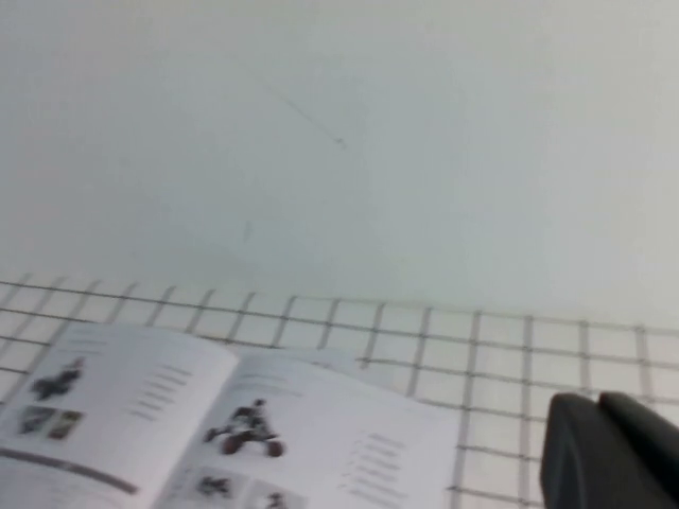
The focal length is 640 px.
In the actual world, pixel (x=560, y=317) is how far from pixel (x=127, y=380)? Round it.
Approx. 40cm.

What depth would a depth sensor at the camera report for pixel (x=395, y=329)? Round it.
Approx. 63cm.

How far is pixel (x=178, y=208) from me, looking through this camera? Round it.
Approx. 62cm.

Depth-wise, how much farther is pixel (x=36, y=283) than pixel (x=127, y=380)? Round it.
Approx. 16cm.

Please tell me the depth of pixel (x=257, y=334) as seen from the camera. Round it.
Approx. 64cm.

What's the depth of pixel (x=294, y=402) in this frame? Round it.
Approx. 55cm.

